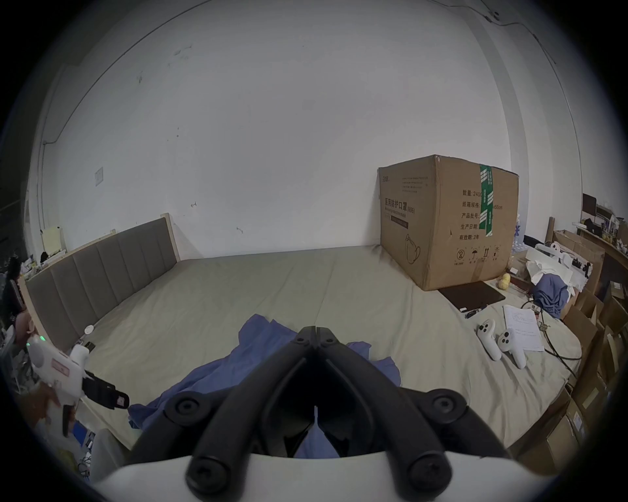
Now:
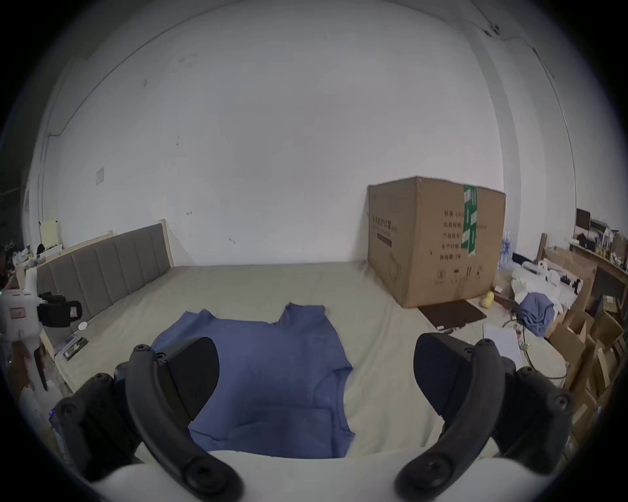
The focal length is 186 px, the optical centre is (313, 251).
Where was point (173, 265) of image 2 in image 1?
[179, 259]
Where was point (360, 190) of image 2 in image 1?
[369, 173]
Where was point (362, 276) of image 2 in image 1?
[377, 260]
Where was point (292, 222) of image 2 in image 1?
[301, 208]
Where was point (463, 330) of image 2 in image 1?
[485, 311]
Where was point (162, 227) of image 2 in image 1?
[166, 221]
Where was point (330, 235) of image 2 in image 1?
[341, 220]
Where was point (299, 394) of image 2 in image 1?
hidden
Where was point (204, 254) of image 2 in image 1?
[211, 246]
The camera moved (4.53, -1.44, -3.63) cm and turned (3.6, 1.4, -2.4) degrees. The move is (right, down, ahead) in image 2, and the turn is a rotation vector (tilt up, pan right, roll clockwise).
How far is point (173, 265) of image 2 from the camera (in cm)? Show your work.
Same point in image 1: (179, 259)
Lens distortion: too large to triangulate
Estimated depth ≈ 123.1 cm
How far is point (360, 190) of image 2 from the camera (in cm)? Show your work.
Same point in image 1: (369, 173)
Lens distortion: too large to triangulate
Estimated depth ≈ 110.7 cm
